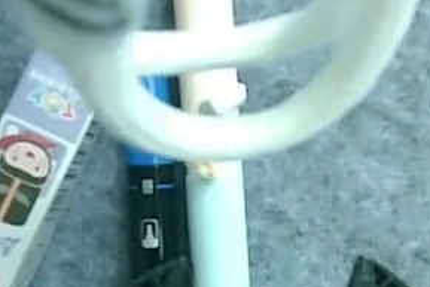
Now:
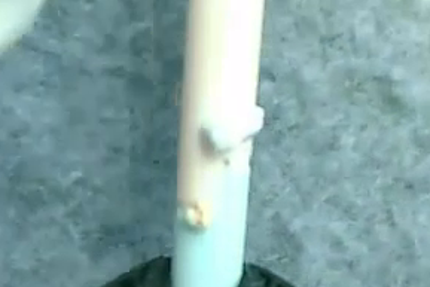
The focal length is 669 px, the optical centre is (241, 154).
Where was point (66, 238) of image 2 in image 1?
out of view
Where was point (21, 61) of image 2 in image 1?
[374, 127]
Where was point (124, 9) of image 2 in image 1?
out of view
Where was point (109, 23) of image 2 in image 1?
out of view
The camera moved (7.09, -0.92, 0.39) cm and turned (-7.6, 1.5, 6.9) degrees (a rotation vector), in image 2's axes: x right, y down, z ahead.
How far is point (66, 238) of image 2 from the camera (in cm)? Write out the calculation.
In image 1: out of view, so can't triangulate
Depth ≈ 14.9 cm
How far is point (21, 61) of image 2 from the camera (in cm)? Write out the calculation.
In image 1: (374, 127)
Lens distortion: small
Corrected for the turn = (374, 127) rotated by (7.6, -1.5, -6.9) degrees = (348, 23)
Disparity in x = 348 - 21 = 327 px
Pixels from centre = 348 - 241 = 107 px
Depth = (focal length · move right - pixels from centre · move ahead) / disparity = (669 · 7.09 - 107 · 0.39) / 327 = (4743.21 - 41.73) / 327 = 4701.48 / 327 = 14.4 cm
